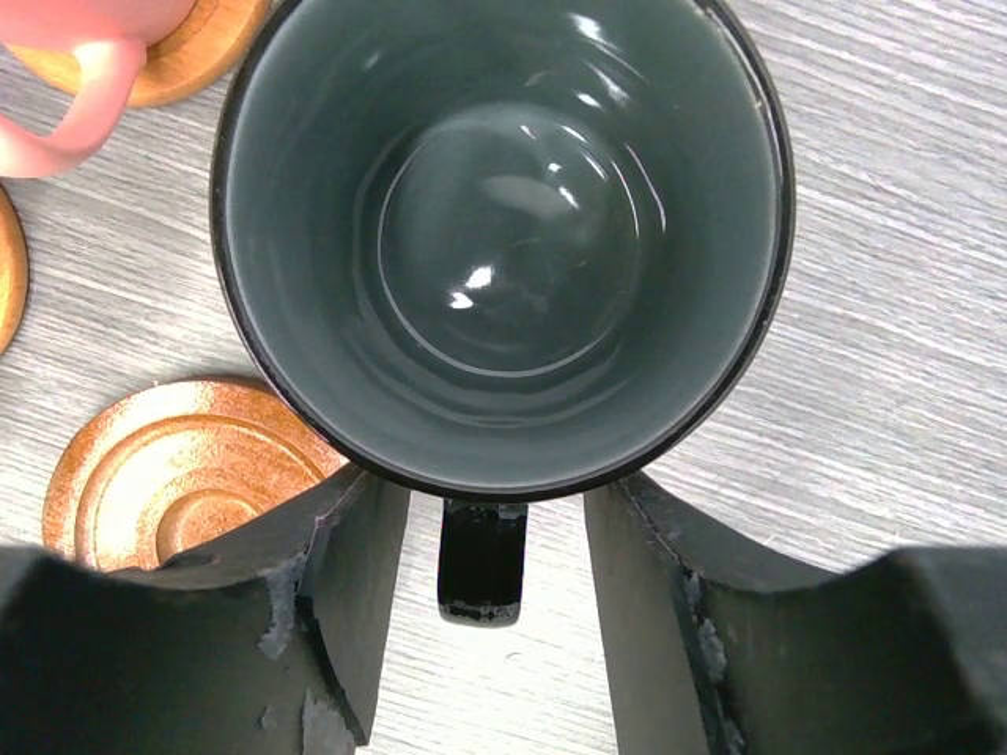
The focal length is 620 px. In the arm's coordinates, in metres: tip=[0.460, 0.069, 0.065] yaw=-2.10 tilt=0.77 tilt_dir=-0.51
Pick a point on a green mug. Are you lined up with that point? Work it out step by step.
Green mug: at (501, 220)
Where the gripper would land if it went straight down: (494, 451)
Gap right in the image ≈ 0.001 m
Gap up in the image ≈ 0.053 m
Image right, in the arm's axes = (cos(yaw), sin(yaw)) = (cos(-2.10), sin(-2.10)) = (-0.505, -0.863)
Image up, in the arm's axes = (-sin(yaw), cos(yaw)) = (0.863, -0.505)
Move = gap right · image right + gap up · image up = 0.001 · (-0.505, -0.863) + 0.053 · (0.863, -0.505) = (0.045, -0.028) m
New position = tip + move = (0.460, 0.069) + (0.045, -0.028) = (0.505, 0.041) m
Length of the move = √(0.045² + (-0.028)²) = 0.053 m
Lined up (within 0.02 m)? 0.053 ≥ 0.02, so no
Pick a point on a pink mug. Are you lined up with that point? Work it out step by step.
Pink mug: at (110, 35)
Where the gripper would land if it went straight down: (494, 451)
Gap right in the image ≈ -0.094 m
Gap up in the image ≈ 0.101 m
Image right, in the arm's axes = (cos(yaw), sin(yaw)) = (cos(-2.10), sin(-2.10)) = (-0.505, -0.863)
Image up, in the arm's axes = (-sin(yaw), cos(yaw)) = (0.863, -0.505)
Move = gap right · image right + gap up · image up = -0.094 · (-0.505, -0.863) + 0.101 · (0.863, -0.505) = (0.135, 0.030) m
New position = tip + move = (0.460, 0.069) + (0.135, 0.030) = (0.595, 0.099) m
Length of the move = √(0.135² + 0.030²) = 0.138 m
Lined up (within 0.02 m)? 0.138 ≥ 0.02, so no
